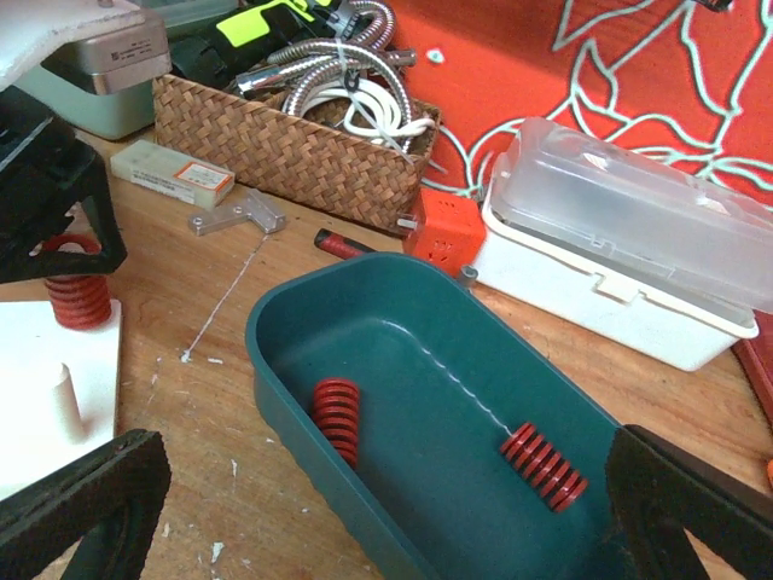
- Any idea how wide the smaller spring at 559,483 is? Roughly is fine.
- 3 cm
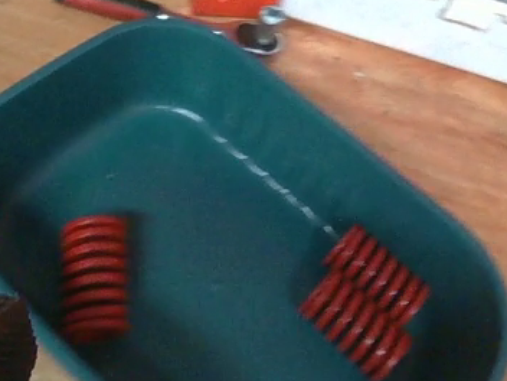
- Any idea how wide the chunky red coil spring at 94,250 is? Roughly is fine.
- 3 cm
